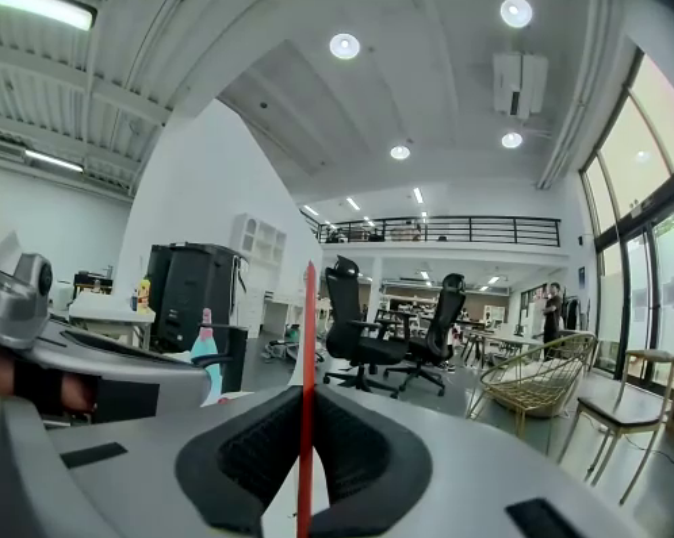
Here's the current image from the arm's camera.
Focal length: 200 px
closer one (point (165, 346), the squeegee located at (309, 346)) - the squeegee located at (309, 346)
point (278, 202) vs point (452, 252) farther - point (452, 252)
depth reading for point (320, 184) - 22.0 feet
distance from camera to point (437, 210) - 19.0 feet
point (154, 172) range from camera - 4.6 feet
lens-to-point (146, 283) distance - 2.9 feet
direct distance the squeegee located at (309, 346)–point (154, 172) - 7.6 feet
